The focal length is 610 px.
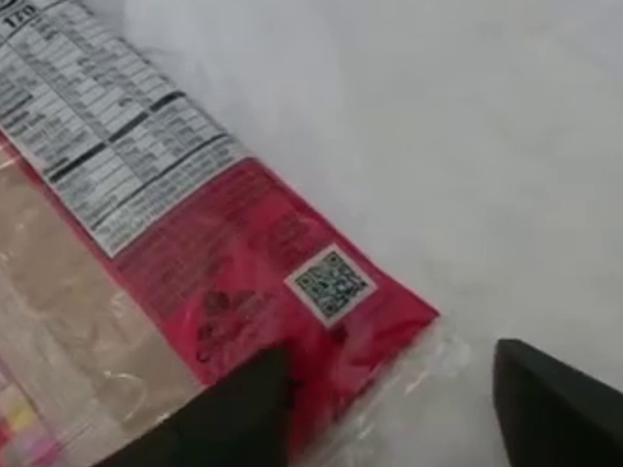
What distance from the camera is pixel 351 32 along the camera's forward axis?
0.16m

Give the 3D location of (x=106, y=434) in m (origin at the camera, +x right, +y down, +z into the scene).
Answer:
(-0.039, 0.038, 0.114)

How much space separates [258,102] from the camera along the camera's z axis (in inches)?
6.17

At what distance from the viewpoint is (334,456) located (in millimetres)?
116

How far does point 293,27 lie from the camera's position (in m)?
0.17

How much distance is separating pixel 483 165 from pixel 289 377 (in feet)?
0.22

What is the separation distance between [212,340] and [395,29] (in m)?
0.09

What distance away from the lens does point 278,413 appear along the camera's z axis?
8.9 centimetres

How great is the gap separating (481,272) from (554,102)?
0.149ft

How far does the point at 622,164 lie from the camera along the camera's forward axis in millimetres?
129

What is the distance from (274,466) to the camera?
0.09 meters

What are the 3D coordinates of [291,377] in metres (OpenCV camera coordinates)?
(-0.003, 0.026, 0.108)

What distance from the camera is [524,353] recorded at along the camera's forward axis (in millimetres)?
95

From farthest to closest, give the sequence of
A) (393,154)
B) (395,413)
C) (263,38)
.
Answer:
(263,38) → (393,154) → (395,413)

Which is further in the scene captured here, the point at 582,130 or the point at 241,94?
the point at 241,94

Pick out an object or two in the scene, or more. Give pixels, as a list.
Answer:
- popcorn bag (57, 248)

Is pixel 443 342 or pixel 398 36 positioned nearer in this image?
pixel 443 342

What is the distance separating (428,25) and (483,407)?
0.10 meters
